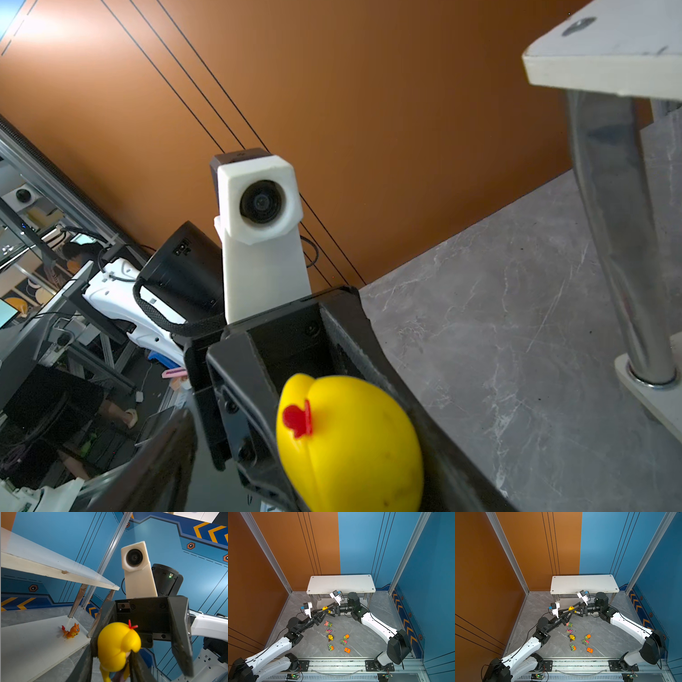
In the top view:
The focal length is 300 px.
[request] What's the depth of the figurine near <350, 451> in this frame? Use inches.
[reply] 2.9 inches
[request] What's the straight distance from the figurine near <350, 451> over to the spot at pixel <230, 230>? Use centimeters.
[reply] 9.8 centimeters
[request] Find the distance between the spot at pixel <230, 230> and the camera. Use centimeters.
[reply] 13.5 centimeters
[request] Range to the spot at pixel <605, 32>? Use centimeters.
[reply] 14.4 centimeters
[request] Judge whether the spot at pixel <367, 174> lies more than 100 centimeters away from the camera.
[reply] no
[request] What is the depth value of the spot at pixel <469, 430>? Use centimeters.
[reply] 40.2 centimeters
